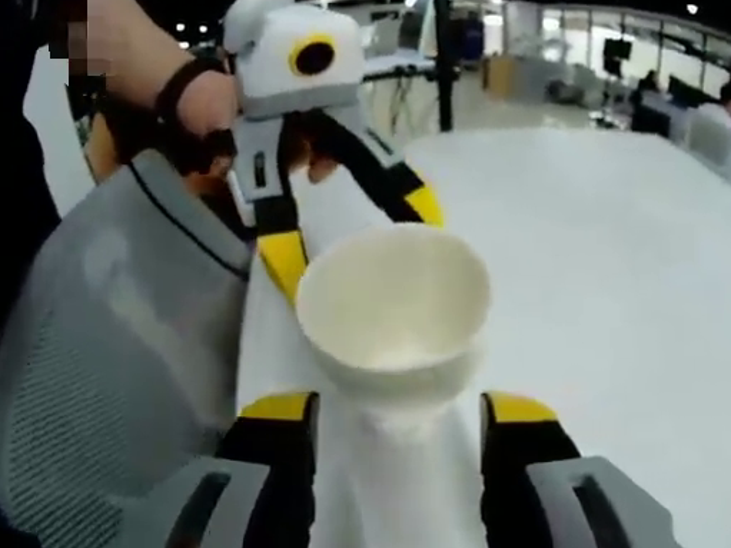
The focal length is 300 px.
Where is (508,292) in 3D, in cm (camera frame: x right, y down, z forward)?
(12.1, 1.7, 23.8)

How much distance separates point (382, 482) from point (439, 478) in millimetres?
33

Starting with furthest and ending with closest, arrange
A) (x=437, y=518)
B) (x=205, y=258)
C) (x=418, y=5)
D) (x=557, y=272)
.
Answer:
(x=418, y=5), (x=205, y=258), (x=557, y=272), (x=437, y=518)

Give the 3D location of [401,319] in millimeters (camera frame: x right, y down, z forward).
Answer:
(15, 20, 130)

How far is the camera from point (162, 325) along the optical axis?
200 mm

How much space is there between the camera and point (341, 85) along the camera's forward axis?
0.160 metres

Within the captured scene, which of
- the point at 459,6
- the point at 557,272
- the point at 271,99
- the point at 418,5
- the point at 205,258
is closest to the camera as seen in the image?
the point at 271,99

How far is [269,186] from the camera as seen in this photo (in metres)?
0.160

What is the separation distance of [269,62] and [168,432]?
0.247m

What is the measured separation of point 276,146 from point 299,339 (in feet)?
0.473

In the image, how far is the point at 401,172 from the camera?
179 millimetres

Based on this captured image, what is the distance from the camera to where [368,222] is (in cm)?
34.2

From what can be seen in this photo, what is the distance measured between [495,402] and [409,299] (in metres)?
0.057

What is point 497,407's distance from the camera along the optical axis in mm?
87

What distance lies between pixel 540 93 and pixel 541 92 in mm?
36

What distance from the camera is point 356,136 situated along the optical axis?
0.179 metres

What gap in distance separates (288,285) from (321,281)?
0.042m

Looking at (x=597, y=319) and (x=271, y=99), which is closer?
(x=271, y=99)

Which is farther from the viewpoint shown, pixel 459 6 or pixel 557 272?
pixel 459 6

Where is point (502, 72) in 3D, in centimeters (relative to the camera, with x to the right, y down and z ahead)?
(203.5, -310.2, 353.9)

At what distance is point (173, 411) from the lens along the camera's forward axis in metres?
0.175

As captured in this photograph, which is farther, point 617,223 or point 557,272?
point 617,223

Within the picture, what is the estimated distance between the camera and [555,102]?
3442mm
